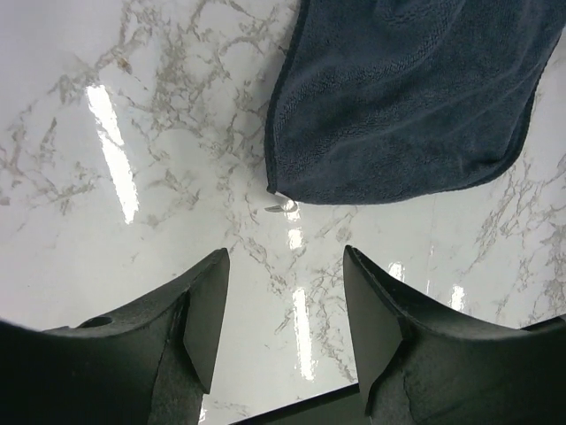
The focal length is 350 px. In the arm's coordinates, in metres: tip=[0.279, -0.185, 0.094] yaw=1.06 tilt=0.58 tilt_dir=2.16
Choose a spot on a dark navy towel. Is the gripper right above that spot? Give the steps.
Dark navy towel: at (401, 101)
Where the gripper would land: (247, 196)
Offset right in the image: about 0.086 m
Offset up in the image: about 0.060 m
Image right, in the arm's axes = (cos(yaw), sin(yaw)) = (cos(1.06), sin(1.06)) = (0.489, 0.872)
Image up, in the arm's axes = (-sin(yaw), cos(yaw)) = (-0.872, 0.489)
Move = offset right * image right + offset up * image up = 0.086 * (0.489, 0.872) + 0.060 * (-0.872, 0.489) = (-0.010, 0.104) m
Goal = tip + move = (0.279, -0.185) + (-0.010, 0.104) = (0.269, -0.081) m
Length of the move = sqrt((-0.010)^2 + 0.104^2) = 0.104 m
Lined up (within 0.02 m)? 0.104 >= 0.02, so no
